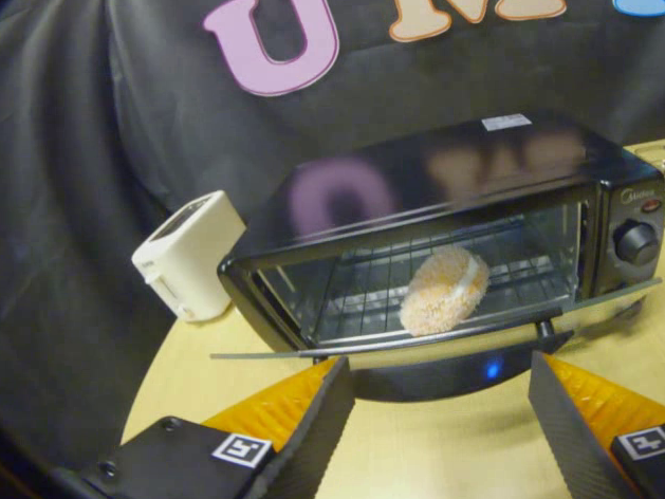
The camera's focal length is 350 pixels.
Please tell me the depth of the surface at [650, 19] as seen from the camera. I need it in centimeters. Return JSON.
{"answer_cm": 31.7}
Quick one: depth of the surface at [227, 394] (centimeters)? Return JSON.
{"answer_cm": 41.8}
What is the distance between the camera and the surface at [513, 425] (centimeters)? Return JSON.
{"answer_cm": 23.3}
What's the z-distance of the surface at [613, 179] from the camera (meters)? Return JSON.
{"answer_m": 0.161}
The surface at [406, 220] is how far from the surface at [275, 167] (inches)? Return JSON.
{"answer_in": 24.8}
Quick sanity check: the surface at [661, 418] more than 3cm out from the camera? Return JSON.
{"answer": true}
